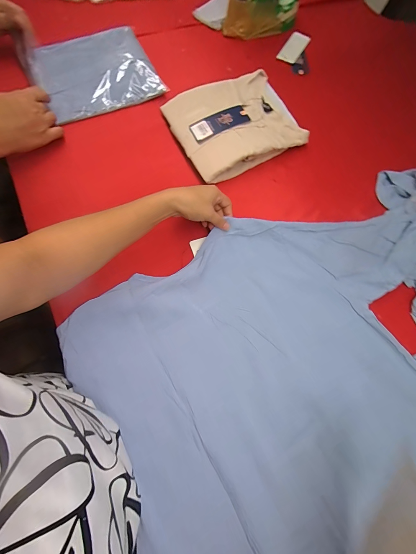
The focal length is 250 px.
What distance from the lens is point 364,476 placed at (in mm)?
356

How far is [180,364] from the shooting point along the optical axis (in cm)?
40.0

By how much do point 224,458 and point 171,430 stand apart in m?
0.085

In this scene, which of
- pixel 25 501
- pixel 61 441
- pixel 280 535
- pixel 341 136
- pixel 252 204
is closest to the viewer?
pixel 25 501

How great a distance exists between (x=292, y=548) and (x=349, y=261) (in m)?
0.446

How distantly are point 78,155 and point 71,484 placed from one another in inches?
21.61

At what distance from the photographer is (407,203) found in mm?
488

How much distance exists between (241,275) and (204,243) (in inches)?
3.48

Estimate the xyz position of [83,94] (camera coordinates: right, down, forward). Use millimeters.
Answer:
(-262, -385, 520)

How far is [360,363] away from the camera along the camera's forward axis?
1.327 feet

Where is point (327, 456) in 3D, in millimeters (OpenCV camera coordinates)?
(175, 264, 361)

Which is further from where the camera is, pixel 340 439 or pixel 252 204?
pixel 252 204

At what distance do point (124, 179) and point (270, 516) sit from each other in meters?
0.651

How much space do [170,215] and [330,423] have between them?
16.04 inches

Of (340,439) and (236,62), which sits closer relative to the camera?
(340,439)

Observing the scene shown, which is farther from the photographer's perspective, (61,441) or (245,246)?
(245,246)

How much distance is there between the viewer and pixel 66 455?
0.204m

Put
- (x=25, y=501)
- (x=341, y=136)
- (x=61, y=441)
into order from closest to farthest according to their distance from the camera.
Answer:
1. (x=25, y=501)
2. (x=61, y=441)
3. (x=341, y=136)

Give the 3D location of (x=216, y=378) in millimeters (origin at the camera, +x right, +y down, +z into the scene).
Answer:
(14, 163, 395)

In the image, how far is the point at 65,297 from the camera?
1.325 ft

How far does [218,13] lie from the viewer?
25.13 inches

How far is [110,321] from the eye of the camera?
0.399m

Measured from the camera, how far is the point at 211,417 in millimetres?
375
